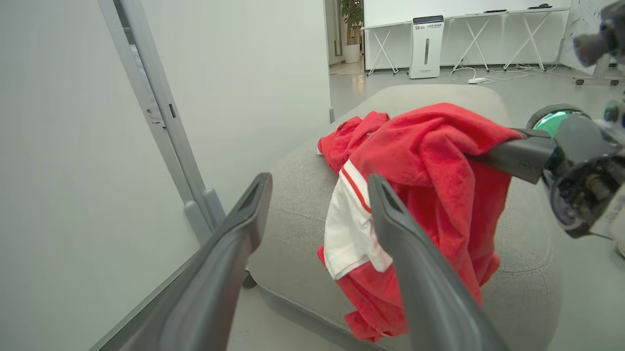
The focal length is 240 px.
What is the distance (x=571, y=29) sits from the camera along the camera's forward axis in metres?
2.31

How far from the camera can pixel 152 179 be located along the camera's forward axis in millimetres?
572

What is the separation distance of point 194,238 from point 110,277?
0.22 m

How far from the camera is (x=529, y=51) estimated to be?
107.22 inches

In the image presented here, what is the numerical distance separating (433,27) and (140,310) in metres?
3.59

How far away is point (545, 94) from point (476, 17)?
1.40 meters

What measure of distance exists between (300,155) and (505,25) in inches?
140.70

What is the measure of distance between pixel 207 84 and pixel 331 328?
2.347ft

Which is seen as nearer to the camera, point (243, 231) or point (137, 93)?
point (243, 231)

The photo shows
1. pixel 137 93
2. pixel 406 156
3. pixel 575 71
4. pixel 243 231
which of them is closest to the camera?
pixel 243 231

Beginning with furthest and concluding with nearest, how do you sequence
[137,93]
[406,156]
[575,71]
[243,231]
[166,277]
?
[575,71]
[166,277]
[137,93]
[406,156]
[243,231]

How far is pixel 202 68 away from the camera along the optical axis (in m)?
0.66

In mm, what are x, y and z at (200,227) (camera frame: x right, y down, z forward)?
(-329, 174, 700)

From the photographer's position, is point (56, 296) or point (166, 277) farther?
point (166, 277)

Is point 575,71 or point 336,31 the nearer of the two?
point 575,71

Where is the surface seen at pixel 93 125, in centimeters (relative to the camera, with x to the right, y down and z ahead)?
(-43.7, -8.7, 45.7)

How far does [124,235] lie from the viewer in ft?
1.73

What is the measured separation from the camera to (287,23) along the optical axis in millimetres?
964

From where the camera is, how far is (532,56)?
2.73m

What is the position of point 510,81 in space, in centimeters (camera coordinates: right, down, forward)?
(211.9, -94.1, 248.8)

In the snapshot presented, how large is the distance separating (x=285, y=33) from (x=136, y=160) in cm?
74.3

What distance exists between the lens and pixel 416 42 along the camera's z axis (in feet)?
9.75

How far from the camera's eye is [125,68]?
0.50m
